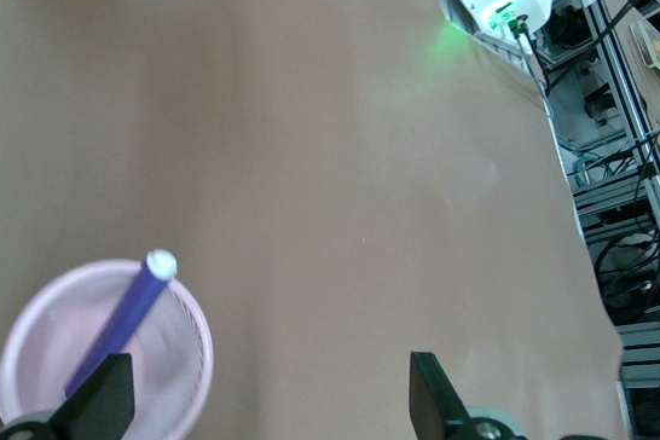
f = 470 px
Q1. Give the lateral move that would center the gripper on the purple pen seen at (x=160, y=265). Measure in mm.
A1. left: 47

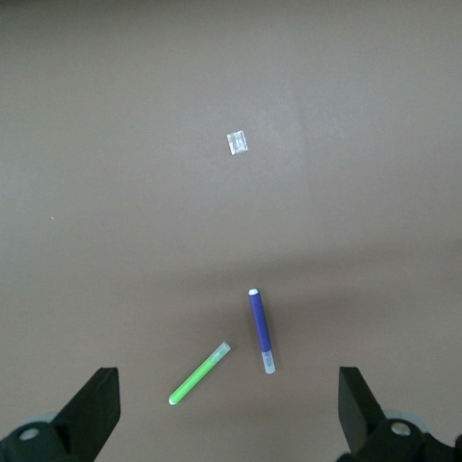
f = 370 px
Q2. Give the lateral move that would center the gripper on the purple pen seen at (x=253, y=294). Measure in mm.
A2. right: 10

